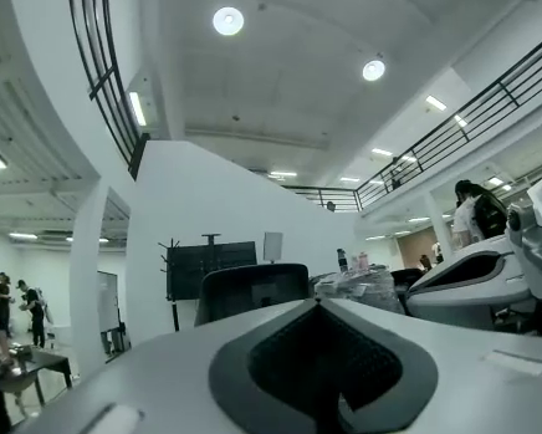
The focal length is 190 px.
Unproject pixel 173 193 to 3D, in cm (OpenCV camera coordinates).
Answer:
(-150.4, -34.5, 283.6)

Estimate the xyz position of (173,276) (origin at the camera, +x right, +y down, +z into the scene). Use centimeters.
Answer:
(-121.7, 72.5, 224.8)

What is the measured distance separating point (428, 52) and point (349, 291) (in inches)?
240.07

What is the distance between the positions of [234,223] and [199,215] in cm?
52.5

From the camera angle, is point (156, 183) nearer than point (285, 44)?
Yes

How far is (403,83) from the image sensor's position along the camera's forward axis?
12.580 ft

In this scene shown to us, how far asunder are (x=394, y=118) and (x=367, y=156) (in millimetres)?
2210

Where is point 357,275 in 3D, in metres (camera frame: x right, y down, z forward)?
(0.711, 0.510, 1.434)

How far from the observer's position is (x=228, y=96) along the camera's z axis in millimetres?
4880

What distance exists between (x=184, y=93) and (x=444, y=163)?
688.5 centimetres

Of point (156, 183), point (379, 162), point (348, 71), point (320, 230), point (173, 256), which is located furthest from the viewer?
point (379, 162)

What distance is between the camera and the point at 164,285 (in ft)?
7.796

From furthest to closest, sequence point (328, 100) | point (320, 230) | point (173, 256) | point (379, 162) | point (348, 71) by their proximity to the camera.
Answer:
point (379, 162) > point (328, 100) > point (348, 71) > point (320, 230) > point (173, 256)

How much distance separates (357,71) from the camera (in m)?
3.880

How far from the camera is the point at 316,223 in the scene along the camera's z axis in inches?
132.26

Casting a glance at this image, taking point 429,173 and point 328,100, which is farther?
point 328,100

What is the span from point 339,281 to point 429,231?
7576 mm

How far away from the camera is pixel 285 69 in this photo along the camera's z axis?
161.06 inches

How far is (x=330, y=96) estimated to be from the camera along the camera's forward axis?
477.7cm

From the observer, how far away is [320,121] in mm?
5722

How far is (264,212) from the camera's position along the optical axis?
3131mm

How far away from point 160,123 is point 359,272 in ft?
16.826

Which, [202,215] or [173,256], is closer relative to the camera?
[173,256]
